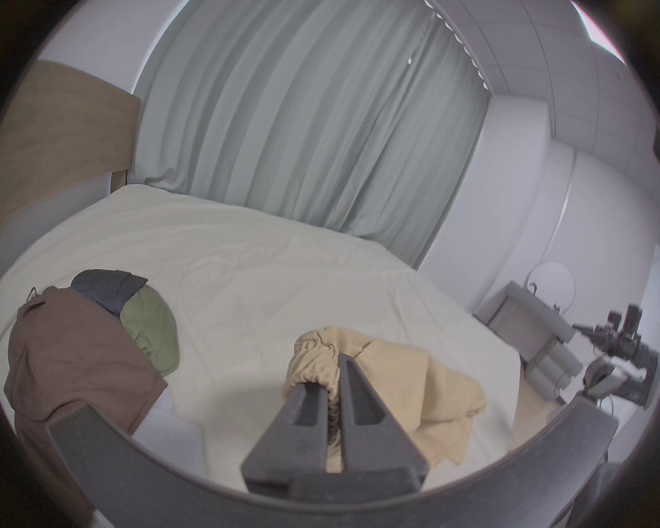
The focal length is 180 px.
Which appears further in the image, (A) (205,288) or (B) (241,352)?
(A) (205,288)

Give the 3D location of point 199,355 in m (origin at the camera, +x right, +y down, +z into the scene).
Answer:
(-0.202, 0.140, 0.219)

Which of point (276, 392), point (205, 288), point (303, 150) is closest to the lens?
point (276, 392)

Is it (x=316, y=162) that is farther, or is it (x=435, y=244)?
(x=435, y=244)

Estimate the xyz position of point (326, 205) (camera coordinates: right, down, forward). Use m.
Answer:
(-0.031, -0.447, 1.304)

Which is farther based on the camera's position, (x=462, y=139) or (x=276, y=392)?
(x=462, y=139)

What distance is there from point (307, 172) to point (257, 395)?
3.843 feet

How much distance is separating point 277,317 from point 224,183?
3.127 ft

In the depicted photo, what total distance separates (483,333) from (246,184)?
156.7 cm

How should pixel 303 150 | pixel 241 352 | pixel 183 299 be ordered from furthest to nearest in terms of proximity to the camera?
pixel 303 150
pixel 183 299
pixel 241 352

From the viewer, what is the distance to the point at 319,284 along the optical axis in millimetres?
555

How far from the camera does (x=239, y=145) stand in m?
0.820

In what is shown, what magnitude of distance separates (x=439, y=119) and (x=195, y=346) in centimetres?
211.9

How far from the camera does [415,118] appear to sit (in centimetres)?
111.0

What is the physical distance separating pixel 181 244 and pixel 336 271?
21.26 inches

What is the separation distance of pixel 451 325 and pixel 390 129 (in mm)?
1335

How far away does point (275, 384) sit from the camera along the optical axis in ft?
0.771

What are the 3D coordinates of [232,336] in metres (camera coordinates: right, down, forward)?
(-0.171, 0.126, 0.278)

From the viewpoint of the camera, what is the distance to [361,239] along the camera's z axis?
4.968 ft

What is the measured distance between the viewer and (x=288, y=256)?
2.119ft

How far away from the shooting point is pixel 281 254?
638 mm

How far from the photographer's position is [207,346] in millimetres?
237

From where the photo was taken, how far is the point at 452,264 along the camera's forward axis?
1.755 m
